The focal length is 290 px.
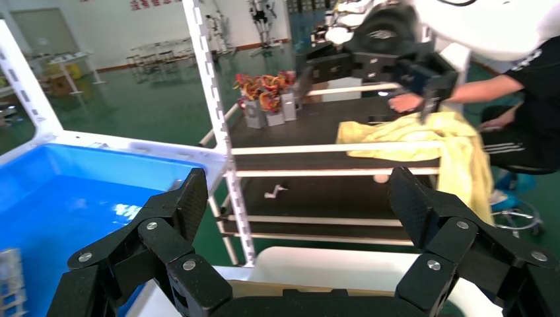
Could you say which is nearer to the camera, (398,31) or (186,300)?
(186,300)

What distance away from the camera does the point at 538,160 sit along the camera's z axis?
114.6 centimetres

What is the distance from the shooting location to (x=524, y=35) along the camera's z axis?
45.4 centimetres

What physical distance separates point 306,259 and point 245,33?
5480 millimetres

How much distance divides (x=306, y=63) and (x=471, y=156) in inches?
39.48

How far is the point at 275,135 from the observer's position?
1.48 metres

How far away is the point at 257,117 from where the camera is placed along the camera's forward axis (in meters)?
1.56

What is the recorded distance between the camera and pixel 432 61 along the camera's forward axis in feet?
0.91

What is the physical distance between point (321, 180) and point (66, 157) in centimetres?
138.4

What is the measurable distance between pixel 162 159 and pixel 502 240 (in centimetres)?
54.0

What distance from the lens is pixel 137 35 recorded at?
5531 millimetres

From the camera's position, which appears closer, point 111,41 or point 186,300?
point 186,300

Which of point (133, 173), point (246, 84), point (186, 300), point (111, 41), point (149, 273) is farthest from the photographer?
point (111, 41)

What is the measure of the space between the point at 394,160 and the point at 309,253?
56.7 centimetres

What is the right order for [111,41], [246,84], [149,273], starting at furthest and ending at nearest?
1. [111,41]
2. [246,84]
3. [149,273]

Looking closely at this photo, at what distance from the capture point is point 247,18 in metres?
5.36

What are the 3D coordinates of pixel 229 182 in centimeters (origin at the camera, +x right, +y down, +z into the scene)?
(-12.7, 5.1, 71.4)

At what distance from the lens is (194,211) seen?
0.14m

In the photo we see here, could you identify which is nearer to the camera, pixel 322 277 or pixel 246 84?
pixel 322 277

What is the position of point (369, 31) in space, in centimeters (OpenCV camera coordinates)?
(9.6, -14.2, 31.0)

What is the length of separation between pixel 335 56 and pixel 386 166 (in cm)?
94.7

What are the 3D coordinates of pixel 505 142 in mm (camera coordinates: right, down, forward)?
(937, -80, 1187)

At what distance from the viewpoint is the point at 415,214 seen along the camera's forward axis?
130 millimetres
